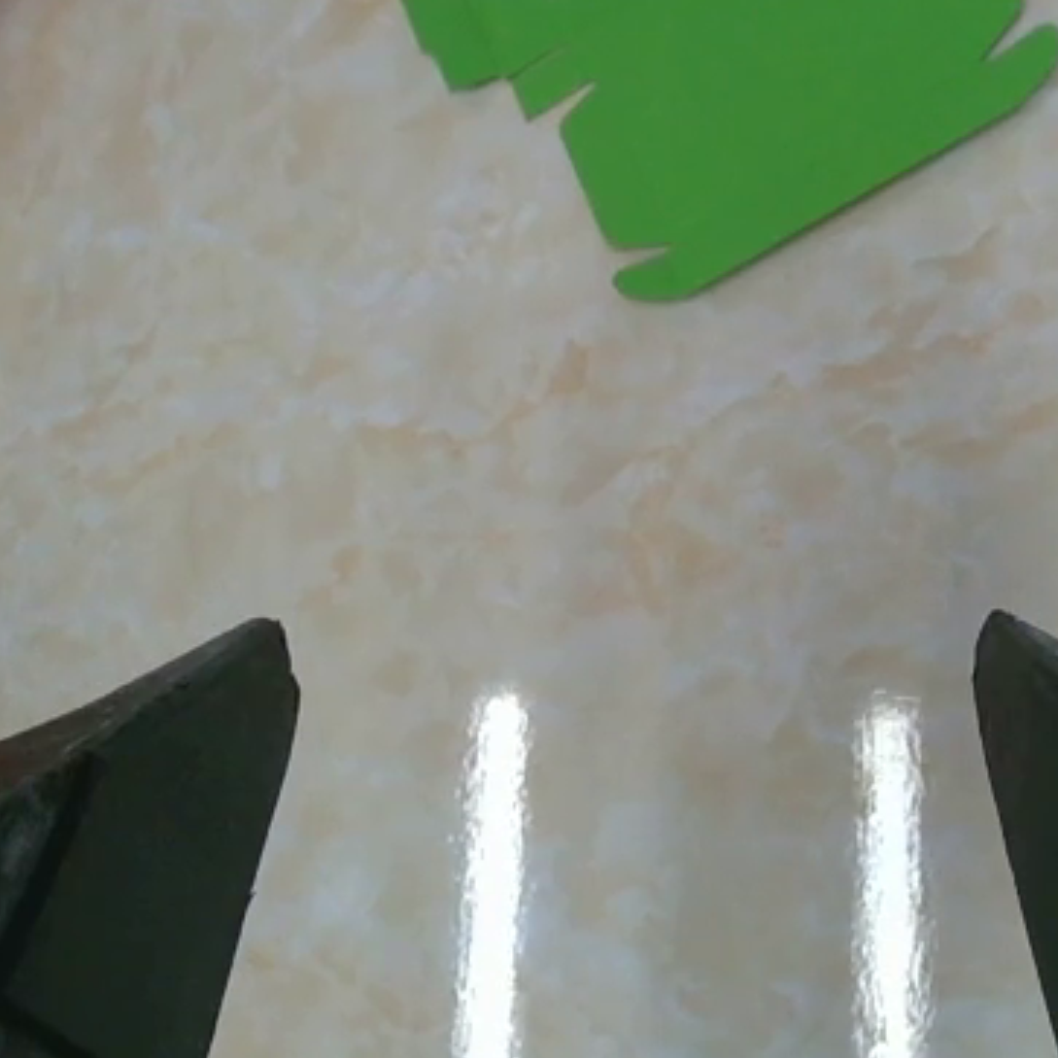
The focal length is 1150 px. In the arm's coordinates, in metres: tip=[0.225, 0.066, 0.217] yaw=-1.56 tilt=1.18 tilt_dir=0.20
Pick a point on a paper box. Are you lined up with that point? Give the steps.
Paper box: at (724, 21)
Going straight down, the gripper lands at: (923, 727)
Gap right in the image ≈ -0.055 m
Gap up in the image ≈ 0.250 m
Image right, in the arm's axes = (cos(yaw), sin(yaw)) = (cos(-1.56), sin(-1.56)) = (0.011, -1.000)
Image up, in the arm's axes = (-sin(yaw), cos(yaw)) = (1.000, 0.011)
Move = gap right × image right + gap up × image up = -0.055 × (0.011, -1.000) + 0.250 × (1.000, 0.011) = (0.249, 0.058) m
Target = tip + move = (0.225, 0.066) + (0.249, 0.058) = (0.474, 0.124) m
Length of the move = √(0.249² + 0.058²) = 0.256 m
Lined up (within 0.02 m)? 0.256 ≥ 0.02, so no
